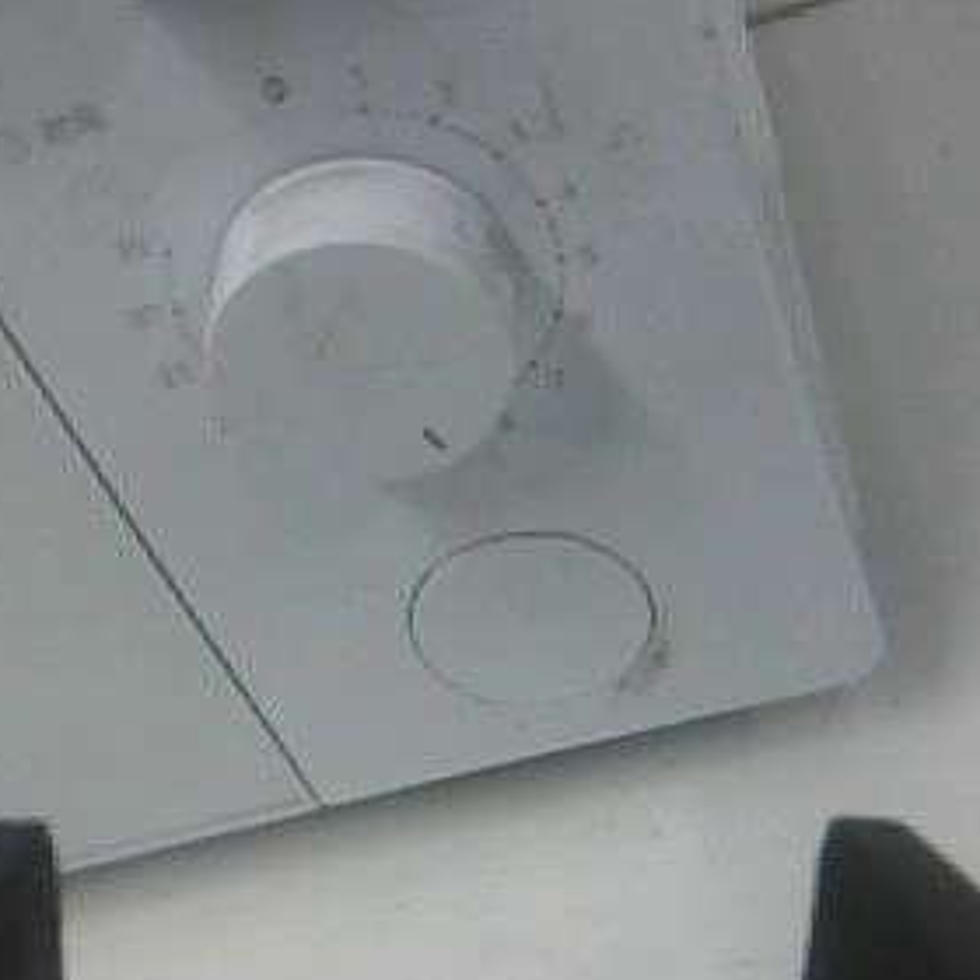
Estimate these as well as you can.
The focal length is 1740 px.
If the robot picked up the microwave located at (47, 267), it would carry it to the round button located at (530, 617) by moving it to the right in the frame.
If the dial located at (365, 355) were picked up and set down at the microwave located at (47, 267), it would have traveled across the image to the left.
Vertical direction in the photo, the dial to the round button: down.
